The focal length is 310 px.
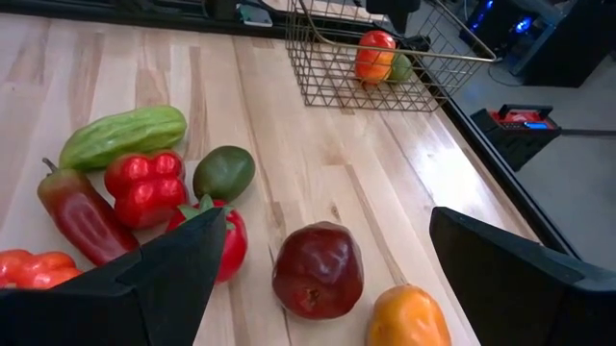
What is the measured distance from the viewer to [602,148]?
244.0cm

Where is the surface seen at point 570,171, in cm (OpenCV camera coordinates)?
(181.1, 0.5, 212.2)

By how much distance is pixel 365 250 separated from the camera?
33.6cm

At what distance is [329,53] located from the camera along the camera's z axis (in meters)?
0.59

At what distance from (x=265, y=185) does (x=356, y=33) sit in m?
0.42

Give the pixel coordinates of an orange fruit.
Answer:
(414, 316)

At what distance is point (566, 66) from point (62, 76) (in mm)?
3723

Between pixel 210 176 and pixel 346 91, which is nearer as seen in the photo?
pixel 210 176

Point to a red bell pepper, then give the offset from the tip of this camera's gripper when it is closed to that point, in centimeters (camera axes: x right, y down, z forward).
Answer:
(145,188), offset (-13.6, -0.4, 13.4)

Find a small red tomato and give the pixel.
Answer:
(229, 241)

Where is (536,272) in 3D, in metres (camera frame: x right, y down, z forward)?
(0.048, 0.021, 0.064)

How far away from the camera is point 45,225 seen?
27.1cm

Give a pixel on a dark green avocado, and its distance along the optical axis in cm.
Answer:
[223,171], 29.9 cm

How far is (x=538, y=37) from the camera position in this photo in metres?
2.65

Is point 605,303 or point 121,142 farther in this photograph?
point 121,142

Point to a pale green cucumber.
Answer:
(123, 136)

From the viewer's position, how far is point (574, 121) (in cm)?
257.1

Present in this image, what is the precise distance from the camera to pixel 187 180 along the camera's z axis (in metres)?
0.34

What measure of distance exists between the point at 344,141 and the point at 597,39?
3.50 m

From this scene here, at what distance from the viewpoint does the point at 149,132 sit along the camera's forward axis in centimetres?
31.6

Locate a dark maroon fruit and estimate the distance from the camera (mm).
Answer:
(317, 270), 234 mm

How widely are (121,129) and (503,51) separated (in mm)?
3434

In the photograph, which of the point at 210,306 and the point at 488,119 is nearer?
the point at 210,306
